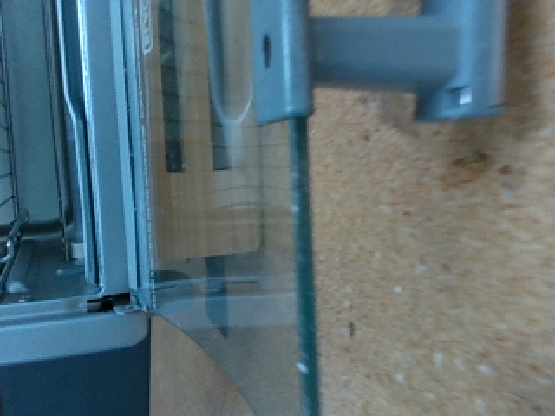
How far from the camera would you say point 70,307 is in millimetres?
248

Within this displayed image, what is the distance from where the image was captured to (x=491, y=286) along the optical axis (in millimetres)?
138

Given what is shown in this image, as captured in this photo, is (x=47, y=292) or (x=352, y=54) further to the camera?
(x=47, y=292)

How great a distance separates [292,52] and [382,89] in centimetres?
2.4

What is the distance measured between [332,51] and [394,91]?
19 mm

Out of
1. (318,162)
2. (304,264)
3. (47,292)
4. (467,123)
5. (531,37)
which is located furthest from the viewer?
(47,292)

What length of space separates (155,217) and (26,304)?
7.1cm

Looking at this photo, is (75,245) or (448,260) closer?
(448,260)

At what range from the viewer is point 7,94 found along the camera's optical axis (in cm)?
42.5

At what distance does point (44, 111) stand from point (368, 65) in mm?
395

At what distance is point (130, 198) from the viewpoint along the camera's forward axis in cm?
24.6

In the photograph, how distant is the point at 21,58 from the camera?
0.426 metres

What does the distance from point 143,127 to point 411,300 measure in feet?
0.452

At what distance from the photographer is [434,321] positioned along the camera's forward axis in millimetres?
160

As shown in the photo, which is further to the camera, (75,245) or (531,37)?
(75,245)

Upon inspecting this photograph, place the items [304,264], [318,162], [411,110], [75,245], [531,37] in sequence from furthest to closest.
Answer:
[75,245]
[318,162]
[411,110]
[531,37]
[304,264]

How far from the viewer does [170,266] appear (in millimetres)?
241

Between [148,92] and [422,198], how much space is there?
0.432 feet

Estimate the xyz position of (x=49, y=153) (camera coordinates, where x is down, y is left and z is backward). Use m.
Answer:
(-0.044, 0.194, -0.438)

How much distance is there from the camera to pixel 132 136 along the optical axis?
24.1 cm

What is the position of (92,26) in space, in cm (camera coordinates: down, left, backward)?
(-8.3, 8.9, -24.5)

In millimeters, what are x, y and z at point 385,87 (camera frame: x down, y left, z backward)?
(-25, -21, -110)

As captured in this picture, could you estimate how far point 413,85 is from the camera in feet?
0.365
